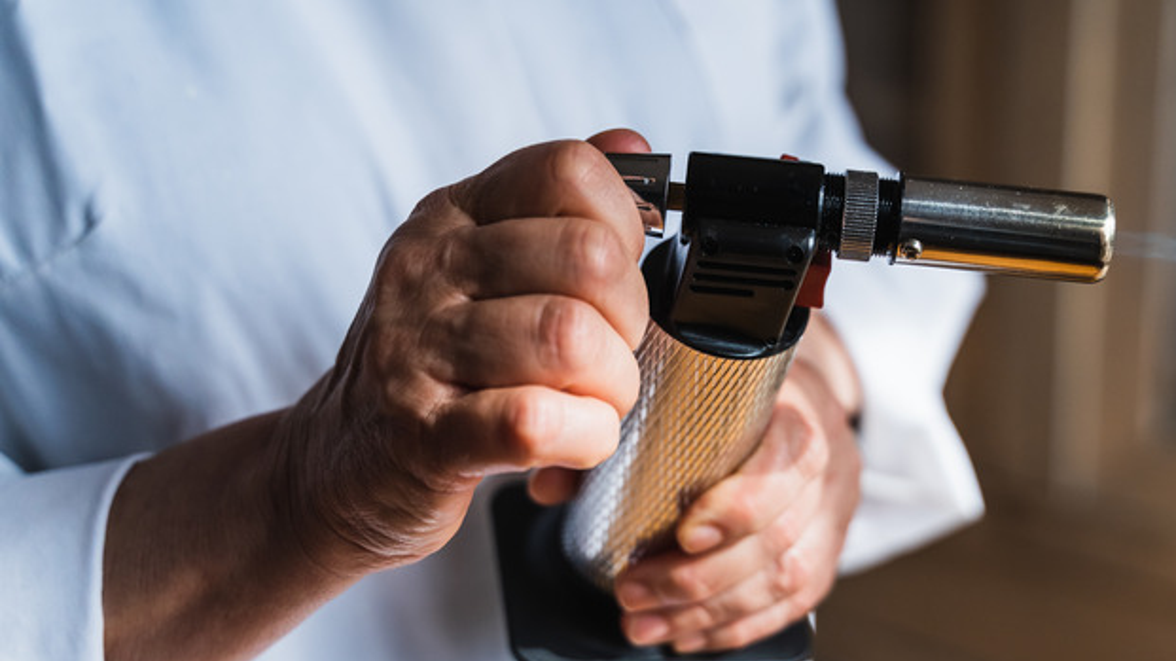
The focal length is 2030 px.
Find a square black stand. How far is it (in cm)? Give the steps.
Location: (589, 612)
Endpoints: (498, 567), (809, 658)
Apparent size = √((809 - 498)² + (658 - 567)²) = 324 px
Actual size ≈ 9.5 cm
Depth = focal length × actual size / apparent size = 2030 × 9.5 / 324 = 59.5 cm
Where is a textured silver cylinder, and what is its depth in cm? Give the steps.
Location: (669, 451)
Endpoints: (580, 571), (790, 347)
Apparent size = √((790 - 580)² + (571 - 347)²) = 307 px
Actual size ≈ 8.1 cm
Depth = focal length × actual size / apparent size = 2030 × 8.1 / 307 = 53.6 cm
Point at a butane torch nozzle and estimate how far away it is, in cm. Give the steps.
Location: (1004, 230)
Endpoints: (898, 220), (1112, 239)
Apparent size = √((1112 - 898)² + (239 - 220)²) = 215 px
Actual size ≈ 4.9 cm
Depth = focal length × actual size / apparent size = 2030 × 4.9 / 215 = 46.3 cm
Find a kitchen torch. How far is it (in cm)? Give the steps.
Location: (743, 364)
Endpoints: (510, 637), (919, 182)
Apparent size = √((919 - 510)² + (637 - 182)²) = 612 px
Actual size ≈ 14.8 cm
Depth = focal length × actual size / apparent size = 2030 × 14.8 / 612 = 49.1 cm
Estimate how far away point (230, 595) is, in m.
0.515
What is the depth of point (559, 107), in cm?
63.2
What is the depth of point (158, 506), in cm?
52.6
